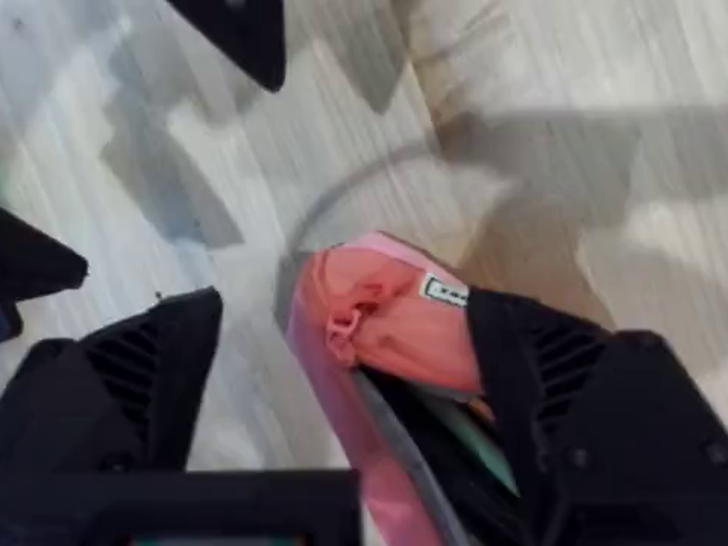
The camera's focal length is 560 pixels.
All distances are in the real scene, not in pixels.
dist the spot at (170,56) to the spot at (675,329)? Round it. 28 centimeters
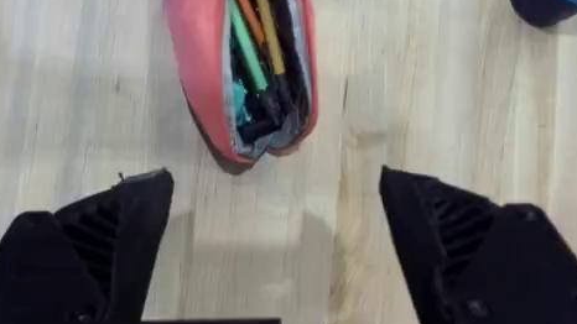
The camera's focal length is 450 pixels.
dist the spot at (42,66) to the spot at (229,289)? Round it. 26 centimeters
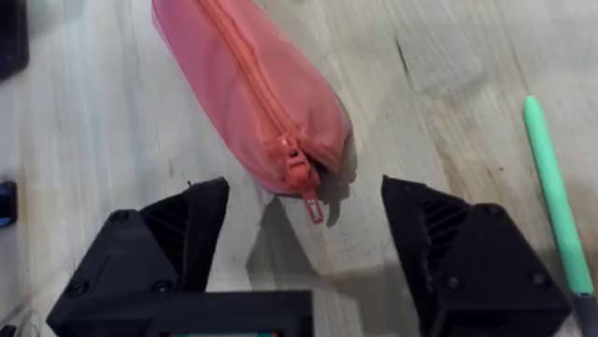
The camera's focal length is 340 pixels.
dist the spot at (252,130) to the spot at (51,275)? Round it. 28 centimeters
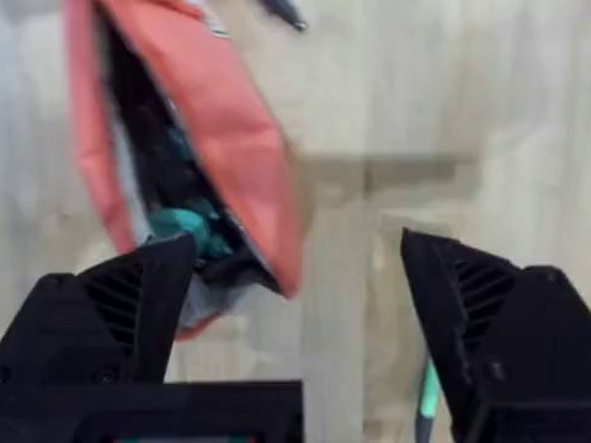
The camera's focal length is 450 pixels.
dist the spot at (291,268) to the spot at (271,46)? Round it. 15 centimeters
